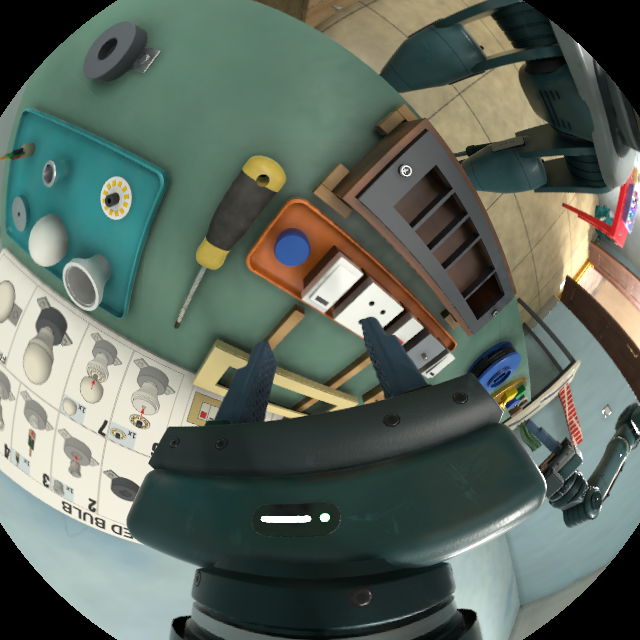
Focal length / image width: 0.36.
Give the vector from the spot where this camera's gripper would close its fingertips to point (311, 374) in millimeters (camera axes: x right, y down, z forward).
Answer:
(-10, 61, 161)

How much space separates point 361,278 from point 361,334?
55 mm

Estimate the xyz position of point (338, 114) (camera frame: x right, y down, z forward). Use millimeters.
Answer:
(14, -157, 124)

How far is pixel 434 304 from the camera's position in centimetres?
25.7

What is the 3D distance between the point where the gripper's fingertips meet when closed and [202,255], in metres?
0.115

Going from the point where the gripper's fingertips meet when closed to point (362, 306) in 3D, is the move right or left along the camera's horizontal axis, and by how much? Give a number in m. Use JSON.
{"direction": "right", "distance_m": 0.040}

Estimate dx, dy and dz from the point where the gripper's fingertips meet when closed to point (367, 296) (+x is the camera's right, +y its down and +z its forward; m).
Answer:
(0.043, -0.035, 0.041)

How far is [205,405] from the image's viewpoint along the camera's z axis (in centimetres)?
27.9

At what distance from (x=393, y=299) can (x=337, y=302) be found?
53mm

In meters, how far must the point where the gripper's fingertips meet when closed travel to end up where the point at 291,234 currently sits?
0.086

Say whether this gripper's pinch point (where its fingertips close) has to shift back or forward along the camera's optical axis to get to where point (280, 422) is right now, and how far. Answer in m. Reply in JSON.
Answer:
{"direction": "back", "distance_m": 0.089}

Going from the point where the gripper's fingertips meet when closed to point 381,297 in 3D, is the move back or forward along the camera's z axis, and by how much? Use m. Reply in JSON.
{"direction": "forward", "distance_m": 0.043}

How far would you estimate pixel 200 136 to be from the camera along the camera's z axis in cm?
11.9

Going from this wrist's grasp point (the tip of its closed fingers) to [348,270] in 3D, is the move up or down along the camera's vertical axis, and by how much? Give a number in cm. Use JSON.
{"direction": "up", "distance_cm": 5.4}

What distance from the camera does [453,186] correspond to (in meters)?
0.124

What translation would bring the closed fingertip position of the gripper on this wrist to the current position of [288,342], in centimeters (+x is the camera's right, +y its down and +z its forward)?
(-3.5, 1.1, 11.6)

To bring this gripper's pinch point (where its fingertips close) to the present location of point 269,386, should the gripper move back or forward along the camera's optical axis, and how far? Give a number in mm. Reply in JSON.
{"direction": "back", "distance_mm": 23}

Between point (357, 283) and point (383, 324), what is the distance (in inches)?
1.89

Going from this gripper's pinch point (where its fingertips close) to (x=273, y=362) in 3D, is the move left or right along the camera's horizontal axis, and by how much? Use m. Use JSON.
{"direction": "left", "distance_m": 0.029}

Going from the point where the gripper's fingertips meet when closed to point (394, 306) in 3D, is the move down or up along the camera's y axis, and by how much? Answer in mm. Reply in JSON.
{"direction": "up", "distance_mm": 28}
